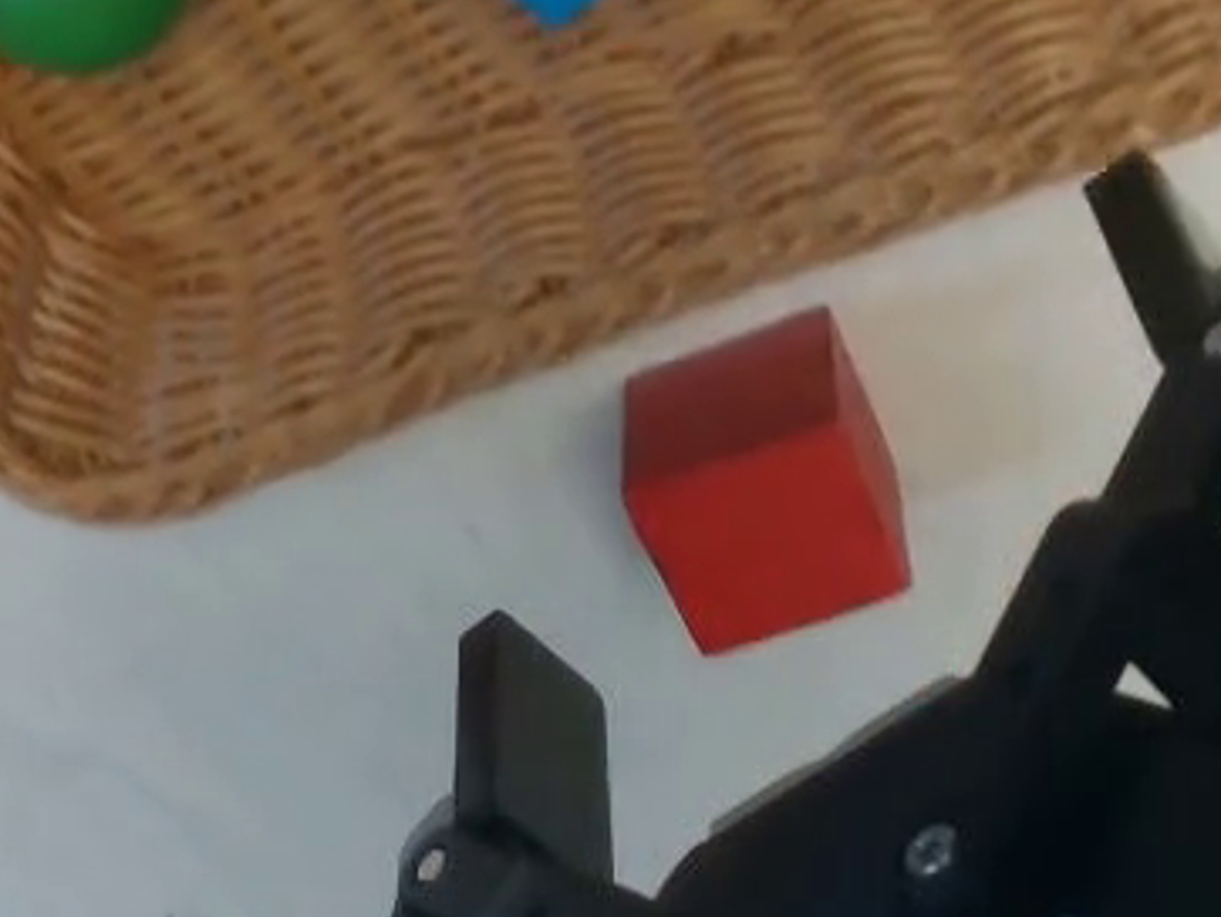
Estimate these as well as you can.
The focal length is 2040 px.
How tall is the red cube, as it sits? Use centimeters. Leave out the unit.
4.9
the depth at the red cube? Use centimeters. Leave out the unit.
42.4
